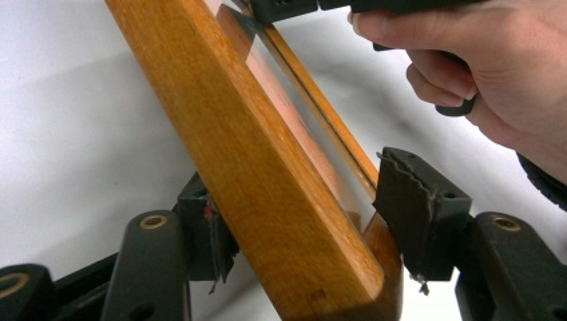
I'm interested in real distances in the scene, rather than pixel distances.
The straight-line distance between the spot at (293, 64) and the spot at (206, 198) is 105 mm.
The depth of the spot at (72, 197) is 118 mm.
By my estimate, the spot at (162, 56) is 73 mm from the camera.
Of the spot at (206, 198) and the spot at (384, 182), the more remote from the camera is the spot at (384, 182).
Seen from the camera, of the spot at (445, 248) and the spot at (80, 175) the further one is the spot at (80, 175).
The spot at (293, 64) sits 154 mm from the camera.
